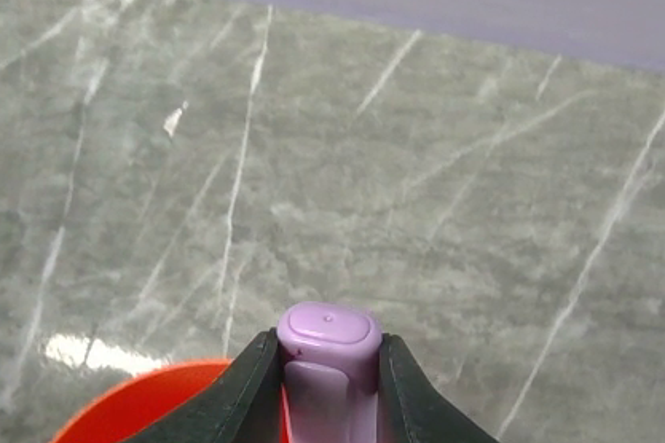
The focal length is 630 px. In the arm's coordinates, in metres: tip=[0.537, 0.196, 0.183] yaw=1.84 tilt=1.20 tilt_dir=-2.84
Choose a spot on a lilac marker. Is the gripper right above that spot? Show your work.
Lilac marker: at (330, 343)
Where the gripper would land: (328, 349)
Gap right in the picture ≈ 0.003 m
Gap up in the picture ≈ -0.002 m
Picture right, in the arm's axes = (cos(yaw), sin(yaw)) = (cos(1.84), sin(1.84)) = (-0.266, 0.964)
Picture up, in the arm's axes = (-sin(yaw), cos(yaw)) = (-0.964, -0.266)
Move = gap right × picture right + gap up × picture up = 0.003 × (-0.266, 0.964) + (-0.002) × (-0.964, -0.266) = (0.001, 0.003) m
Goal = tip + move = (0.537, 0.196) + (0.001, 0.003) = (0.538, 0.199) m
Distance to move = √(0.001² + 0.003²) = 0.003 m
Lined up (within 0.02 m)? 0.003 < 0.02, so yes
